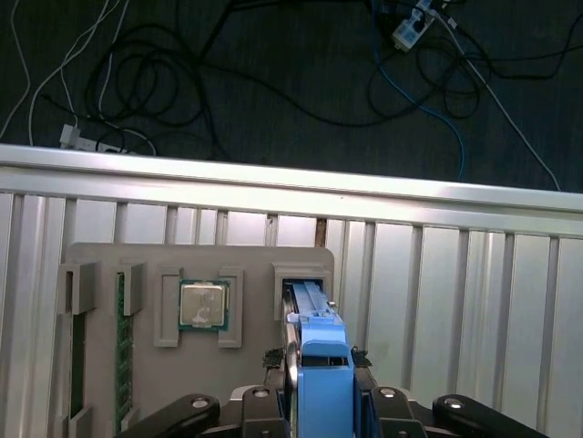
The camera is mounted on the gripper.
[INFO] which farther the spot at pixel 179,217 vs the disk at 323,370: spot at pixel 179,217
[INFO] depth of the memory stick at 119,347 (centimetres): 25.2
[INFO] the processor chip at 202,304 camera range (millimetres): 263
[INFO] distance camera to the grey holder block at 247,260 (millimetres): 276
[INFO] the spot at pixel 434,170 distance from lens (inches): 44.2
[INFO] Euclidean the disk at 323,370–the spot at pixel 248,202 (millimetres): 177
